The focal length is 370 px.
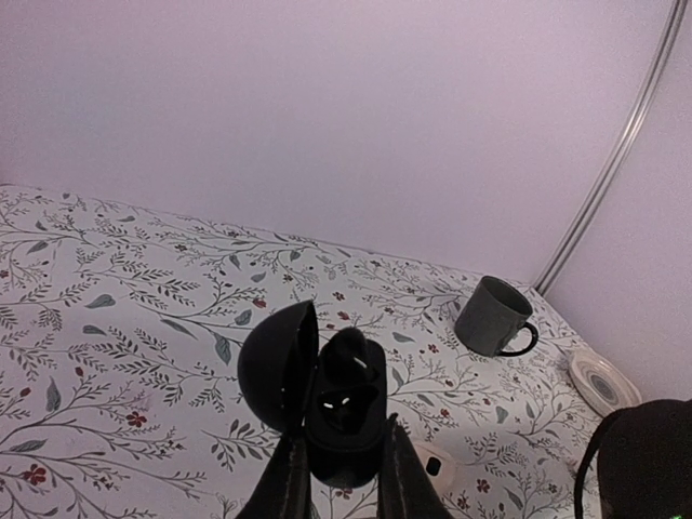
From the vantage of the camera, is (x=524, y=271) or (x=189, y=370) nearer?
(x=189, y=370)

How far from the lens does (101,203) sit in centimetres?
43.4

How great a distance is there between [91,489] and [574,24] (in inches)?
35.31

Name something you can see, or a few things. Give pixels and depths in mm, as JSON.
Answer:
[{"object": "black charging case", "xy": [346, 422], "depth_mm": 85}, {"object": "black earbud", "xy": [348, 351], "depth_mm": 99}, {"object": "mug", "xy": [494, 316], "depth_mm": 459}, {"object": "white disc", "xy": [600, 378], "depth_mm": 548}]

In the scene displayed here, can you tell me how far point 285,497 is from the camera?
0.063m

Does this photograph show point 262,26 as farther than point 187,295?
Yes

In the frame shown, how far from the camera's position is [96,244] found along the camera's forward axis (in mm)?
365

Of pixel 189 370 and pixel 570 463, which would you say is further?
pixel 570 463

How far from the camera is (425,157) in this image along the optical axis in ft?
1.879

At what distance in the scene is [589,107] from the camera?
616 mm

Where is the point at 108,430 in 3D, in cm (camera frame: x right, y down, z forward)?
(-16.8, 12.6, 20.7)

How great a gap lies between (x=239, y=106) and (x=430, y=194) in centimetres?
34.6

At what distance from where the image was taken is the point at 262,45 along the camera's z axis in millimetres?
408

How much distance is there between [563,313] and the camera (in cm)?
80.8

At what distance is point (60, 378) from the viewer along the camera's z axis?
21.8 cm

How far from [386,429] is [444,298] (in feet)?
1.779

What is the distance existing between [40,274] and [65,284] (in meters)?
0.034

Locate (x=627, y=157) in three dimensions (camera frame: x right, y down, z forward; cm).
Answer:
(69.2, -23.7, 69.0)
